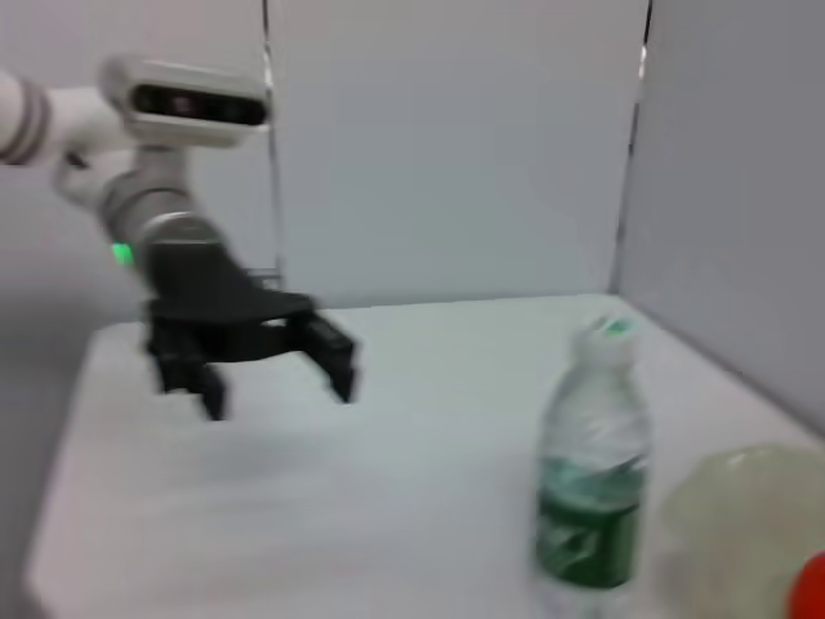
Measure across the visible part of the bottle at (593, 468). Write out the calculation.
Physical span ≈ 5.4 cm
Edge pixels: (540, 466), (645, 471)
Span in the image = √((645 - 540)² + (471 - 466)²) = 105 px
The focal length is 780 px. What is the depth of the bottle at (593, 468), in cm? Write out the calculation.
Depth = focal length · physical span / span in the image = 780 · 5.4 / 105 = 40.1 cm
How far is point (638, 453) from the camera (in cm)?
40.5
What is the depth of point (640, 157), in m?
0.886
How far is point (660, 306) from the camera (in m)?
0.869
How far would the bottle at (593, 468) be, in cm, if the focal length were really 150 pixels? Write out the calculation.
Depth = focal length · physical span / span in the image = 150 · 5.4 / 105 = 7.7 cm
